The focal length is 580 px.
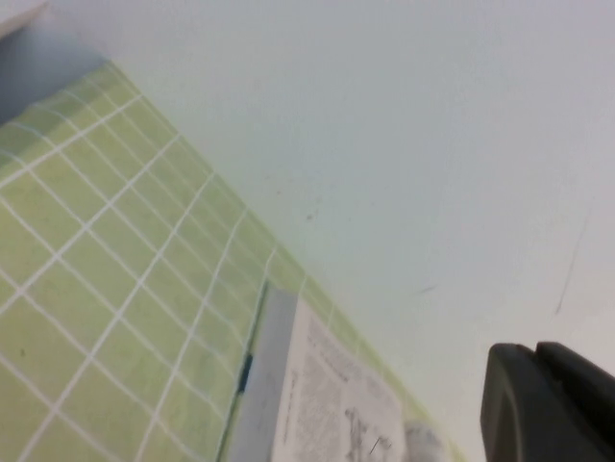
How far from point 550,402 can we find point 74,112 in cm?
41.5

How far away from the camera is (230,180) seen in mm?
541

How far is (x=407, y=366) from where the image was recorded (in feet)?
2.110

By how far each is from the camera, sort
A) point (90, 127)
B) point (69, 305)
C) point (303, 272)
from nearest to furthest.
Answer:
point (69, 305) → point (90, 127) → point (303, 272)

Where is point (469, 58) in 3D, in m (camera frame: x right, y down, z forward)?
(0.139, -0.152, 0.491)

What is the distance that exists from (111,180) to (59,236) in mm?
87

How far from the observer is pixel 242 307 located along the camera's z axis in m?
0.427

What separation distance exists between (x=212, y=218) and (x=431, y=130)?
0.210m

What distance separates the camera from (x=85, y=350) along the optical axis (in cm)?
28.6

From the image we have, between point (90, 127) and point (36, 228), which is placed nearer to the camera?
point (36, 228)

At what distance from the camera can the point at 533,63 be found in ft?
1.615

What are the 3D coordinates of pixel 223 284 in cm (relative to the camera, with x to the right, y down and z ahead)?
(-5.9, 3.3, 42.9)

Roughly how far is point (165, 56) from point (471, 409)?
0.502m

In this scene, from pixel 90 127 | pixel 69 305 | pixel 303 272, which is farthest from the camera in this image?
pixel 303 272

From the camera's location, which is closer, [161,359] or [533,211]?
[161,359]

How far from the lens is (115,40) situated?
0.481 m

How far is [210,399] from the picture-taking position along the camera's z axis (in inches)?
13.24

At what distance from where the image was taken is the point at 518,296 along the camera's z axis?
0.607m

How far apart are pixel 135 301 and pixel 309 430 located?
13.3 cm

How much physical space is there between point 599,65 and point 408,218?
20.5 centimetres

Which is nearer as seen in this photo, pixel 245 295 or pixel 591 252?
pixel 245 295

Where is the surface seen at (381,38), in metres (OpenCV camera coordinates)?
(0.065, -0.167, 0.485)

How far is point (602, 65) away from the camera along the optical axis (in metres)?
0.489
